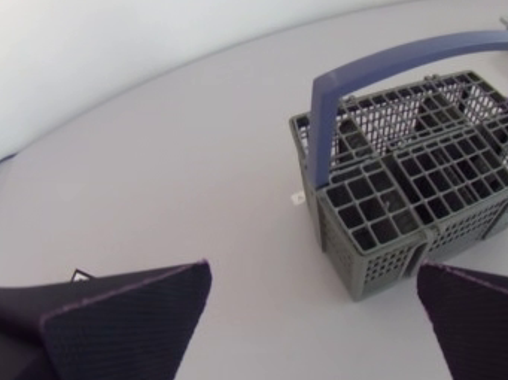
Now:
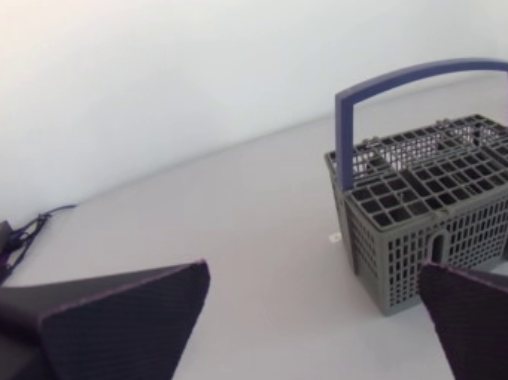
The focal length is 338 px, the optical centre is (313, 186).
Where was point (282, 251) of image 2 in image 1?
[241, 215]
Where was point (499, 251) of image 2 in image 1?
[478, 236]
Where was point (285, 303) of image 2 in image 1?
[249, 283]
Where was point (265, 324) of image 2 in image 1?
[232, 309]
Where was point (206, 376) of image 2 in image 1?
[180, 369]
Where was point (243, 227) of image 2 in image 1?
[196, 181]
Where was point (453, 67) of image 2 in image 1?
[471, 48]
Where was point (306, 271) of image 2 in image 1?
[269, 243]
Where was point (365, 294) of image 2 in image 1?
[334, 274]
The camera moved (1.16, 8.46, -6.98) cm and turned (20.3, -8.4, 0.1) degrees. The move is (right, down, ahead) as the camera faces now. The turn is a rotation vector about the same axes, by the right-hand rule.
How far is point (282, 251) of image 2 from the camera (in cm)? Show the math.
Match in image 1: (241, 215)
Lens distortion: small
Without the rotation = (241, 215) rotated by (-20.3, 8.4, -0.1) degrees = (288, 343)
Disparity in y = 343 - 251 = 92 px
Pixels from centre = 343 - 186 = 157 px
Depth = (focal length · move down - pixels from centre · move ahead) / disparity = (338 · 8.46 - 157 · (-6.98)) / 92 = (2859.48 - (-1095.86)) / 92 = 3955.34 / 92 = 43.0 cm
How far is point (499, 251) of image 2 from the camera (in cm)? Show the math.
Match in image 1: (478, 236)
Lens distortion: too large to triangulate
Estimated depth ≈ 32.4 cm
